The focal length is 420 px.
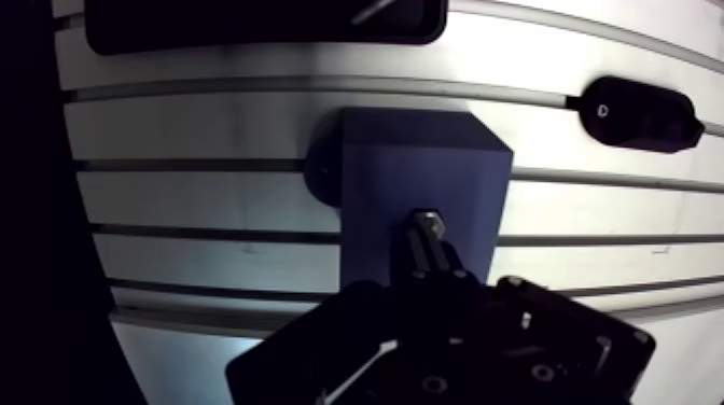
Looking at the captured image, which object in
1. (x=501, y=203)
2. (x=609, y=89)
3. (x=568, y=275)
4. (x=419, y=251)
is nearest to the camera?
(x=419, y=251)

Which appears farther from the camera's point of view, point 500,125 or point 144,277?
point 144,277

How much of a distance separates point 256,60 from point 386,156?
0.101m

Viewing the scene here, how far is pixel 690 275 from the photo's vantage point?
29.0 centimetres

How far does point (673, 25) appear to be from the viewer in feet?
0.638

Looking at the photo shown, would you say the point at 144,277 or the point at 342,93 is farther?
the point at 144,277

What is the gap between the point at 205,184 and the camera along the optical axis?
25.2 cm

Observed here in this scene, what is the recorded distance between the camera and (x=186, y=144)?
23.9cm

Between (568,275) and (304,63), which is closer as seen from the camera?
(304,63)

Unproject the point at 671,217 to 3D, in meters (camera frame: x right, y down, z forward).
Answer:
(0.266, 0.008, 0.261)

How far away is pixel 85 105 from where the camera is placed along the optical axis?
0.740ft

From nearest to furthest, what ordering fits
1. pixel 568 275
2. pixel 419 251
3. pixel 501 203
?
pixel 419 251 < pixel 501 203 < pixel 568 275

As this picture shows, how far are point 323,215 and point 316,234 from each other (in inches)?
0.76

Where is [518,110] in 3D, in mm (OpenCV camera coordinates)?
(104, -58, 229)

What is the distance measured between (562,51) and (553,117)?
43 mm

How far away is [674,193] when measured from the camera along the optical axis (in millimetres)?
252

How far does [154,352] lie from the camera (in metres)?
0.307

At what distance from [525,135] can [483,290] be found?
0.479 feet

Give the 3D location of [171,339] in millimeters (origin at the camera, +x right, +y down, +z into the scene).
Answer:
(-140, 106, 298)

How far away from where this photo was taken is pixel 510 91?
231 millimetres

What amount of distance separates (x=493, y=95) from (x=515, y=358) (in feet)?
0.606

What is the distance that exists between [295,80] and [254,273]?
5.32 inches

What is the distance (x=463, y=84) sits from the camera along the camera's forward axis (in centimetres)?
23.0
